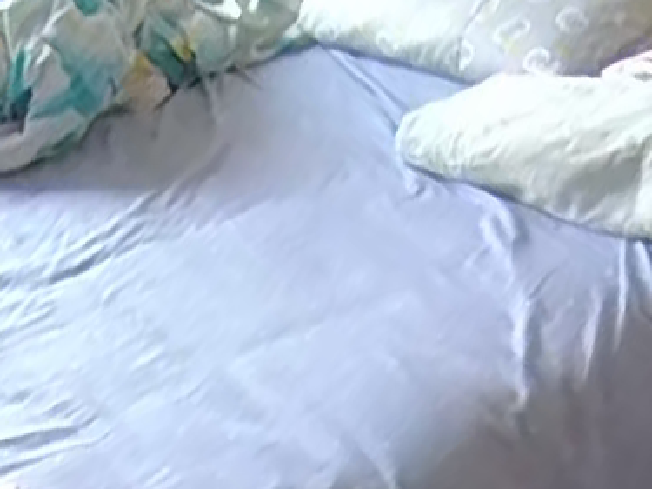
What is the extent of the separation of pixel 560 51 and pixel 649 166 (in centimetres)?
35.6

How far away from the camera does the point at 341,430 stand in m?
0.932

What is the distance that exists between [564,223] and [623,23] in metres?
0.379

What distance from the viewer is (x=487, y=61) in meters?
1.428

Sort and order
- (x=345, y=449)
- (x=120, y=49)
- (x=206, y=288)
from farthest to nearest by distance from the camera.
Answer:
(x=120, y=49)
(x=206, y=288)
(x=345, y=449)

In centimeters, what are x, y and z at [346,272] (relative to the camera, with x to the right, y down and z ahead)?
(2.1, 2.7, 112.4)

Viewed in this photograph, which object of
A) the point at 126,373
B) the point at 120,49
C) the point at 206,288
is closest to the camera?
the point at 126,373

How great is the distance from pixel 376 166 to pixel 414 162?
2.10 inches

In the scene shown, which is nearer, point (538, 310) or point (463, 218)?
point (538, 310)

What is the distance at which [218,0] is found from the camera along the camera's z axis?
1.685 metres

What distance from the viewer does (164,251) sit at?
1.219 m

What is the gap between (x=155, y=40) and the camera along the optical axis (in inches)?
62.19

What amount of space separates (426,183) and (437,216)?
0.067m

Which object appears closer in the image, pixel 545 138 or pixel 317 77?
pixel 545 138

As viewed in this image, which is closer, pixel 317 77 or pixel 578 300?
pixel 578 300

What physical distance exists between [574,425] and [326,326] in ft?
0.776

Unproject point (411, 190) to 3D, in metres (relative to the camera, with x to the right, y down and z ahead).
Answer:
(0.095, -0.060, 1.275)

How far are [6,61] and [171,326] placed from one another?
1.482 ft

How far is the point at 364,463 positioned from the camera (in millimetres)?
898

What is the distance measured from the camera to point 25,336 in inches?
43.84

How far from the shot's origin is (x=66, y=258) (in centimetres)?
122.1

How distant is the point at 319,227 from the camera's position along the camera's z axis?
1.211 m

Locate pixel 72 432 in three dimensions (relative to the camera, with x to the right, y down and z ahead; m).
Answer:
(-0.207, 0.153, 0.968)
